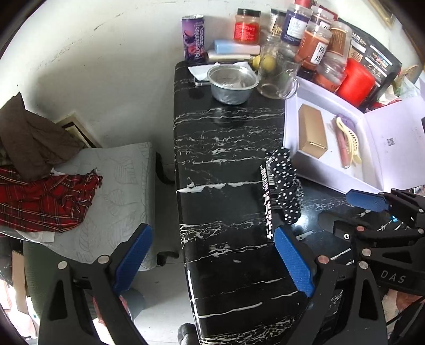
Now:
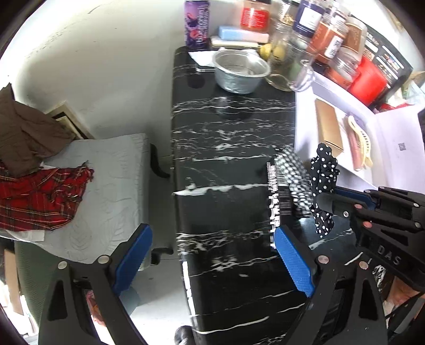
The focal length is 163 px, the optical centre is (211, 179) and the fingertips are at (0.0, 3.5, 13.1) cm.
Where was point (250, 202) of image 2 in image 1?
[241, 197]
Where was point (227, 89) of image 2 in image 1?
[221, 101]
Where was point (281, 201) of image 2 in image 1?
[272, 198]
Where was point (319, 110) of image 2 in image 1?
[305, 114]
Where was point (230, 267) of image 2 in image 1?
[225, 253]
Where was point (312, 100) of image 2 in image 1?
[298, 106]
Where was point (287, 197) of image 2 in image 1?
[277, 194]
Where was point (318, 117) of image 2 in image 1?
[303, 120]
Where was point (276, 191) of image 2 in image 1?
[267, 189]
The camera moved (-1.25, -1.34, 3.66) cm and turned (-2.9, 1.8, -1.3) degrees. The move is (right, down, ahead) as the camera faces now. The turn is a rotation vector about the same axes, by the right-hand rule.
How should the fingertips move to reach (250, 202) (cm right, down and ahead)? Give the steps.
Same point in image 1: (241, 197)
Lens distortion: small
Without the rotation = (241, 197) rotated by (2.9, -1.8, 1.3) degrees = (235, 189)
Disparity in x = 235 − 250 = -15 px
Pixels from centre = 235 − 211 = 24 px
Depth = (focal length × move right − pixels from centre × move ahead) / disparity = (163 × (-1.25) − 24 × 3.66) / (-15) = (-203.75 − 87.84) / (-15) = -291.59 / (-15) = 19.4 cm
Right of the camera = (x − centre x) × depth / focal length = (250 − 211) × 19.4 / 163 = 4.6 cm
Down from the camera = (y − centre y) × depth / focal length = (202 − 179) × 19.4 / 163 = 2.7 cm
From the fingertips = (right, down, depth) − fingertips = (4.6, 2.7, 19.4) − (0.0, 3.5, 13.1) = (4.6, -0.8, 6.3) cm
Between the fingers? no
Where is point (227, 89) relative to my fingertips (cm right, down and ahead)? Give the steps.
Same point in image 1: (221, 101)
Lens distortion: too large to triangulate
Depth ≈ 23.9 cm
Right of the camera ≈ 2.6 cm
Down from the camera ≈ -14.9 cm
From the fingertips = (right, down, depth) − fingertips = (2.6, -14.9, 23.9) − (0.0, 3.5, 13.1) = (2.6, -18.4, 10.8) cm
Between the fingers? no
